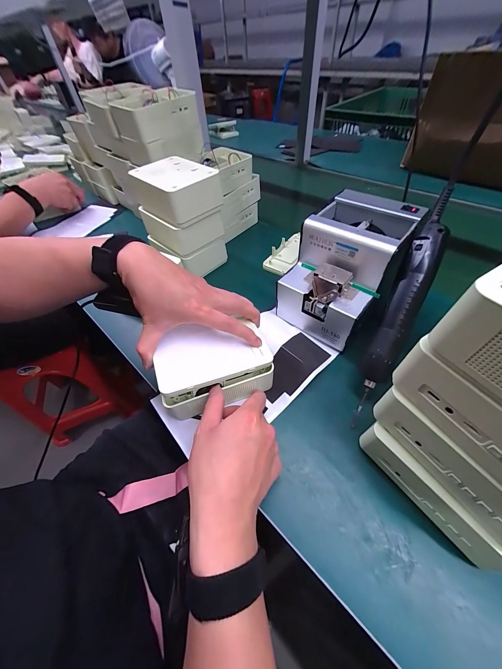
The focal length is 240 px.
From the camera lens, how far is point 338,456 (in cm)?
28.8

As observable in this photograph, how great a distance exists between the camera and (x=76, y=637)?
19.9cm

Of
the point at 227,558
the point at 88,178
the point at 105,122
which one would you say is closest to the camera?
the point at 227,558

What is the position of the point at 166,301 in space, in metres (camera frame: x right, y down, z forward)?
(-0.089, -0.035, 0.257)

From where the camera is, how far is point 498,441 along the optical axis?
0.154 metres

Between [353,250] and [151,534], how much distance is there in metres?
0.444

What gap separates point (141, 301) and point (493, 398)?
295 mm

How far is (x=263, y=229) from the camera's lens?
57.9 cm

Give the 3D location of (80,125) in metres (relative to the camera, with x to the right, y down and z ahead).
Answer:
(-0.439, -0.539, 0.626)

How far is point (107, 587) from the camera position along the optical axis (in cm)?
23.9

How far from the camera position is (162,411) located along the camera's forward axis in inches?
13.06

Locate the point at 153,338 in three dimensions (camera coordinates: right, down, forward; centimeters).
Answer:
(-11.1, 0.5, 27.5)

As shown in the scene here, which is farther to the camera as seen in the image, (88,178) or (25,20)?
(25,20)

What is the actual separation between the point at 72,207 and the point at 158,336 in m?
0.664

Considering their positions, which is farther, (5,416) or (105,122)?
(5,416)

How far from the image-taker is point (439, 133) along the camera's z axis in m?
0.707

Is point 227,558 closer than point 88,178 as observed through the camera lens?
Yes

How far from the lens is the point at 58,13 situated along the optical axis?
123.4 cm

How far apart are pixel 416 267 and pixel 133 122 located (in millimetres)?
521

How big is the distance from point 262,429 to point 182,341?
14.7 centimetres

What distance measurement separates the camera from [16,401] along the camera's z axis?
2.606 feet

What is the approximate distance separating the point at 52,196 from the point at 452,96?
1078 mm

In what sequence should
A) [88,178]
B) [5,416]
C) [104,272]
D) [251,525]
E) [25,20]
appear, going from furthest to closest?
1. [25,20]
2. [5,416]
3. [88,178]
4. [104,272]
5. [251,525]
